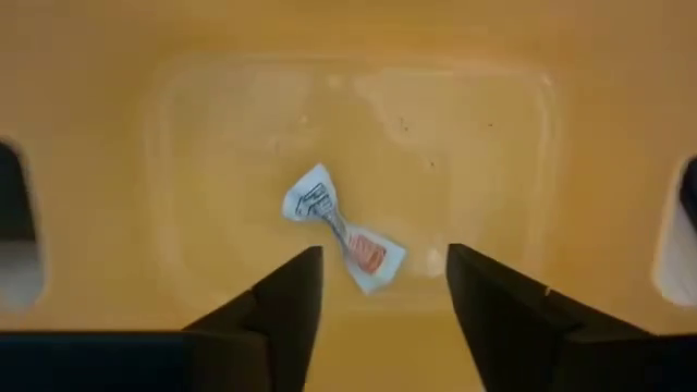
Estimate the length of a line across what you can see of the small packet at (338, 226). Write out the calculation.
Actual size ~ 6.5 cm
Opposite edges: (296, 183), (391, 279)
Apparent size = sqrt((391 - 296)**2 + (279 - 183)**2) = 135 px
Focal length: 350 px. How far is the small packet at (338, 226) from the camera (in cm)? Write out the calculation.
Distance = focal length * actual size / apparent size = 350 * 6.5 / 135 = 16.9 cm
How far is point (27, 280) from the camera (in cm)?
17.0
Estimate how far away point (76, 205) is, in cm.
12.0
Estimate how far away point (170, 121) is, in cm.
15.1
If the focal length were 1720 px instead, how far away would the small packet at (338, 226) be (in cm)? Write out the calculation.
Distance = focal length * actual size / apparent size = 1720 * 6.5 / 135 = 82.8 cm
